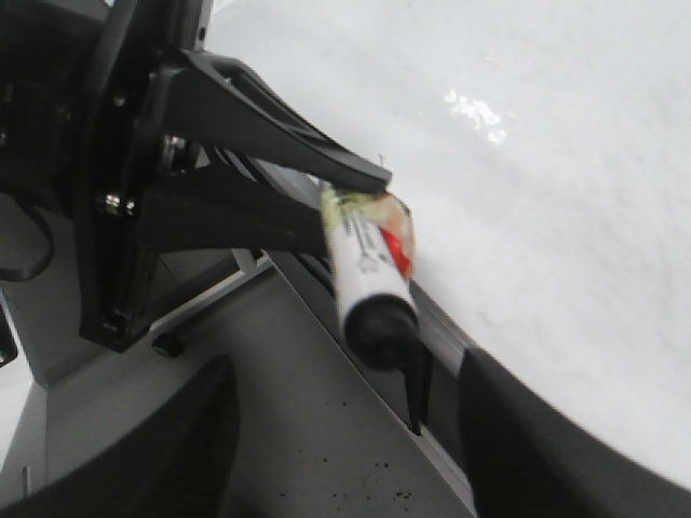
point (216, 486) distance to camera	97 millimeters
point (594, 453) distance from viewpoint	74 millimeters
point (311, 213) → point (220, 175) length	34 millimeters
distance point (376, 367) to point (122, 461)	60 millimeters
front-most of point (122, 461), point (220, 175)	Point (122, 461)
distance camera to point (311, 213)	182 millimeters
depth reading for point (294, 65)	358 millimeters
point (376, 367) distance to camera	120 millimeters
